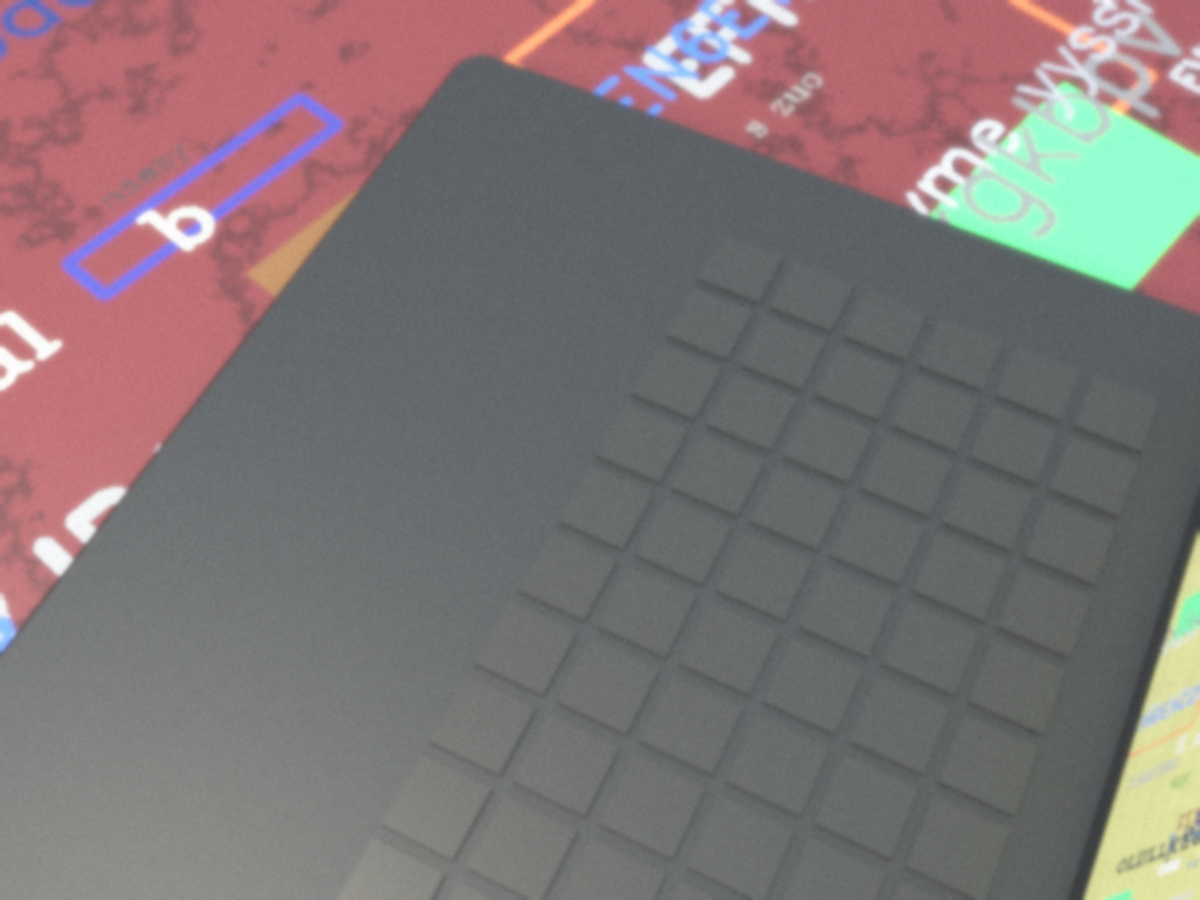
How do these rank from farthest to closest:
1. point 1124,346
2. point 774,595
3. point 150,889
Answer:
1. point 1124,346
2. point 774,595
3. point 150,889

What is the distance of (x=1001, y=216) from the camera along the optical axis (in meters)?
0.391

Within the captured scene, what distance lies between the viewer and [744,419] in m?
0.340

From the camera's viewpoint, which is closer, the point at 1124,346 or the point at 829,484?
the point at 829,484

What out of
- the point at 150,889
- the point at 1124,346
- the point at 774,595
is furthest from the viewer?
the point at 1124,346

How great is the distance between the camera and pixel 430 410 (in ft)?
1.120

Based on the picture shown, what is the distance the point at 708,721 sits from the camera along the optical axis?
30.1 cm

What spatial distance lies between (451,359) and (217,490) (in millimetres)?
62

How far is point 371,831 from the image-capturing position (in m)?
0.289

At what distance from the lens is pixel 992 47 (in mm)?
425

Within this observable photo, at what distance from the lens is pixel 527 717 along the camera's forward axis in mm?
301

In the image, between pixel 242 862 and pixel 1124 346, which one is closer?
pixel 242 862

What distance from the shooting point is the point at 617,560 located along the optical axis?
32.1 cm

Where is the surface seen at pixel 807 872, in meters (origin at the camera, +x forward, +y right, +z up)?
(0.285, 0.040, -0.082)

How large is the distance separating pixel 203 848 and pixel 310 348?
0.120 m

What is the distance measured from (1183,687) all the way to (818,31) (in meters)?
0.226

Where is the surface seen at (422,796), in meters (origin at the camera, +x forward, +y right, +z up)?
(0.292, -0.035, -0.068)

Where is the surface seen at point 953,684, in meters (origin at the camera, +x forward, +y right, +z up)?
(0.306, 0.073, -0.049)

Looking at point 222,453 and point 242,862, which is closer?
point 242,862

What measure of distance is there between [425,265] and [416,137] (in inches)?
1.70

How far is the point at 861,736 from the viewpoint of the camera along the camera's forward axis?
0.300 meters

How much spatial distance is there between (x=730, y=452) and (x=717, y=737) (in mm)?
68

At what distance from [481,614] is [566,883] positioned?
0.060 m
